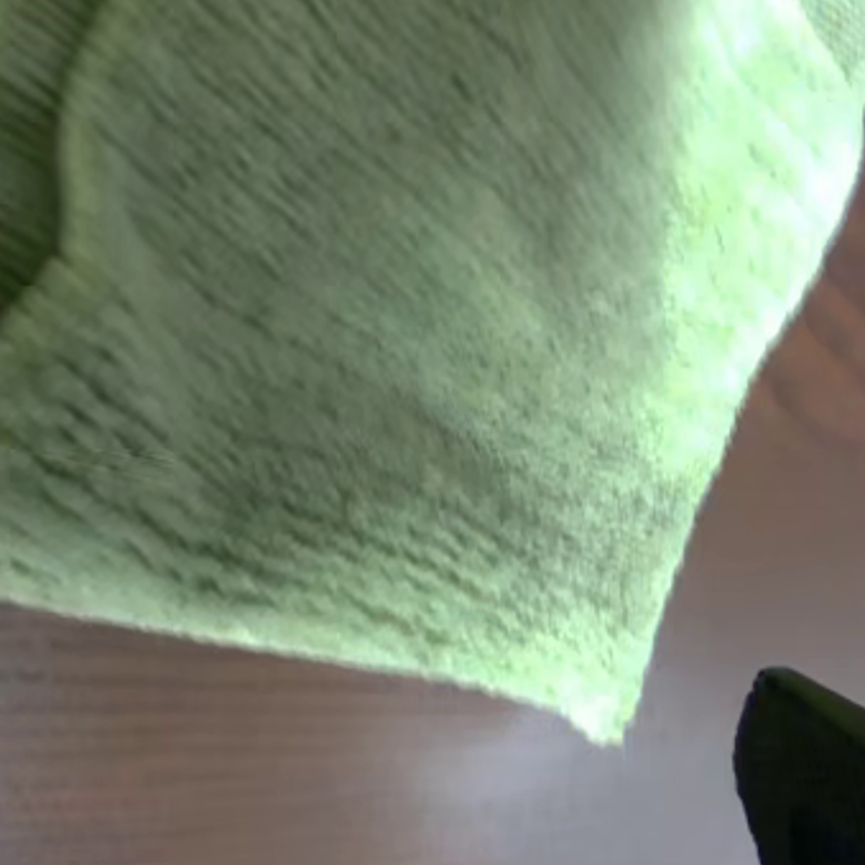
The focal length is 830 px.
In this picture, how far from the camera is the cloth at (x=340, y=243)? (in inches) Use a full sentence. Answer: The z-distance from the camera to the cloth at (x=340, y=243) is 4.3 in.
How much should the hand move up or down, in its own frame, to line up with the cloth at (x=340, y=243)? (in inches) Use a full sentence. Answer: In the end effector's frame, the cloth at (x=340, y=243)'s up/down displacement from the approach line is 1.8 in up.
